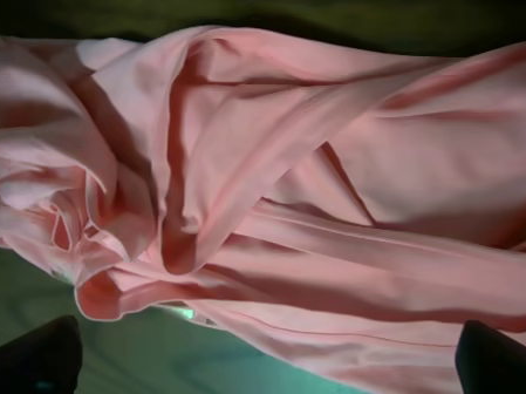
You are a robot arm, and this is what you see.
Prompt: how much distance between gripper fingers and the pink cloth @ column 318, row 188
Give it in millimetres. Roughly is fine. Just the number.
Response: 120

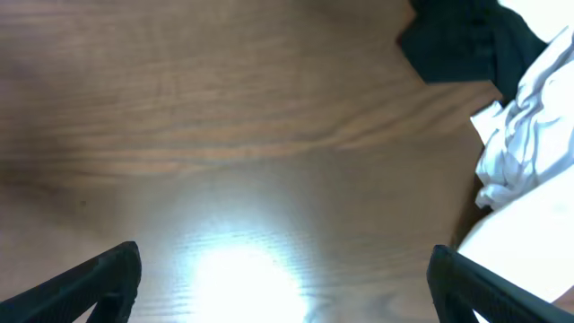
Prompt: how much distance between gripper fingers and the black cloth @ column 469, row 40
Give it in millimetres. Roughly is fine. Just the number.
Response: 335

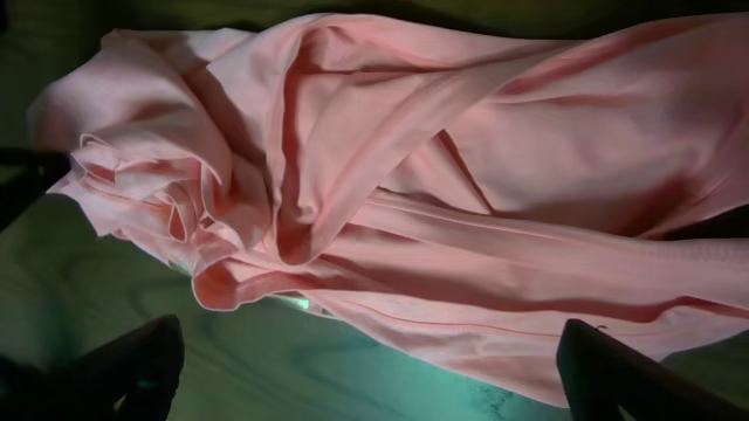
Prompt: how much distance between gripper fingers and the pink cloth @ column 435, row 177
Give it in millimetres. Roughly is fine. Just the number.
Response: 121

